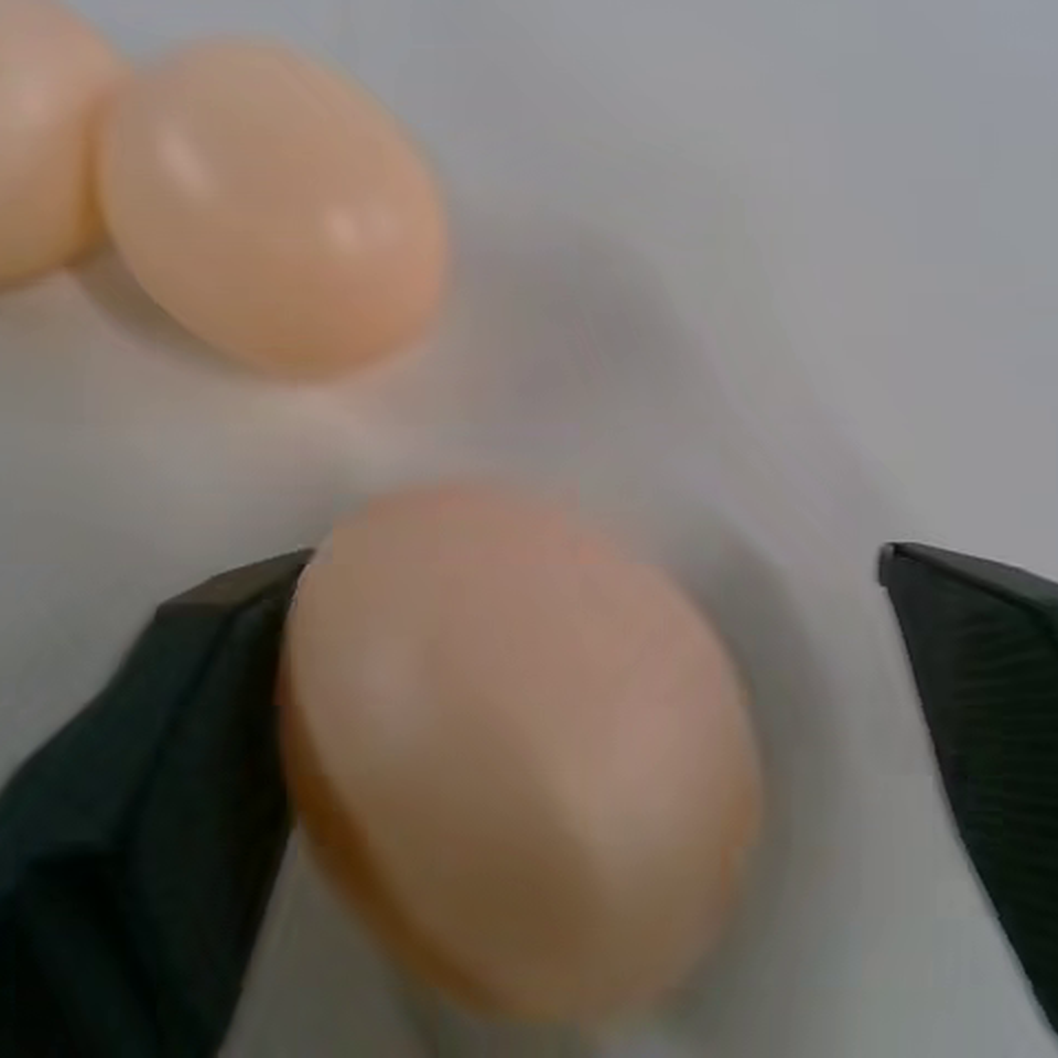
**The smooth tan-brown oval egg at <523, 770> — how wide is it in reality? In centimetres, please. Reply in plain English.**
Best guess: 4.6 centimeters.

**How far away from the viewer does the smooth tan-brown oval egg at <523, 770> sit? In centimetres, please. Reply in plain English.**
The depth is 6.8 centimeters.

